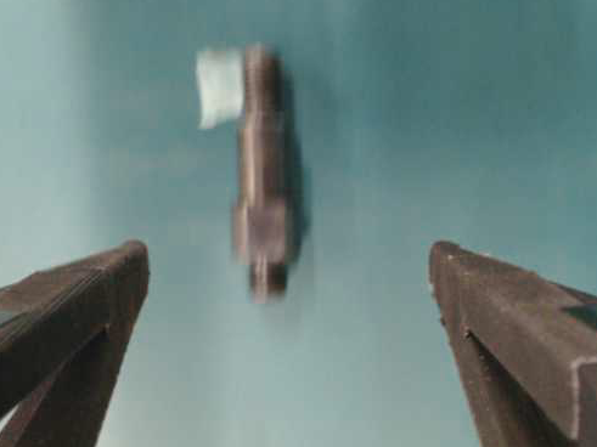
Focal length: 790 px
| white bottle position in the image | not found |
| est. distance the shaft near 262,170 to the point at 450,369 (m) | 0.085 |
